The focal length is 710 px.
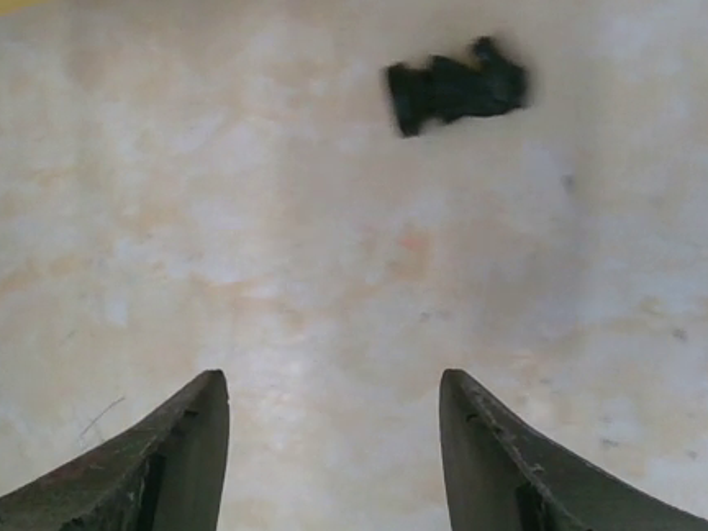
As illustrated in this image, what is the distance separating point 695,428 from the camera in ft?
0.699

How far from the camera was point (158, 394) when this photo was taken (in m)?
0.297

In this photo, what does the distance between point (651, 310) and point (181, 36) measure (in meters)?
0.196

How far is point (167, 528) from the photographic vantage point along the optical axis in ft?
0.318

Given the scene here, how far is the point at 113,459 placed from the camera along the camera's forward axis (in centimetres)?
9.4

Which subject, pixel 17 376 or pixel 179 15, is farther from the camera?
pixel 17 376

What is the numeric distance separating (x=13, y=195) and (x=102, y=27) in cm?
8.8

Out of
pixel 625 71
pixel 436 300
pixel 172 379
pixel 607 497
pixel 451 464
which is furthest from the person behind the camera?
pixel 172 379

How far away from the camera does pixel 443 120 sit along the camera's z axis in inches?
8.83

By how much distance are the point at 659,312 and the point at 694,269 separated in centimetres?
1.6

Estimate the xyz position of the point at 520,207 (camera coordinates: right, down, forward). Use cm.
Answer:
(5.3, -1.8, 22.8)

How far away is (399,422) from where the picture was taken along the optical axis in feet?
0.830

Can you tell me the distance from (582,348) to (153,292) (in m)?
0.170

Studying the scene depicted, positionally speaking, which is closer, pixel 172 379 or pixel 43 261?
pixel 172 379

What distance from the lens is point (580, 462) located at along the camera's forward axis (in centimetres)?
9.6

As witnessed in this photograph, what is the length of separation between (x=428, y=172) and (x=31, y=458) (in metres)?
0.235

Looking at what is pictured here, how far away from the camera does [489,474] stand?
0.100 m

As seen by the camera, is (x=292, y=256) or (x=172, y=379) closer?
(x=292, y=256)

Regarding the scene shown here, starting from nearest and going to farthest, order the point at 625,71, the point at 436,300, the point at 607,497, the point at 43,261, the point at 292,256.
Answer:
the point at 607,497
the point at 625,71
the point at 436,300
the point at 292,256
the point at 43,261

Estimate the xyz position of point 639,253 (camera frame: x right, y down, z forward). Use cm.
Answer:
(8.7, -0.4, 21.5)

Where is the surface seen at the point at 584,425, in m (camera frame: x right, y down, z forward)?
(0.074, 0.052, 0.226)

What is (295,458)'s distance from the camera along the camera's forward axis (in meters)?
0.272
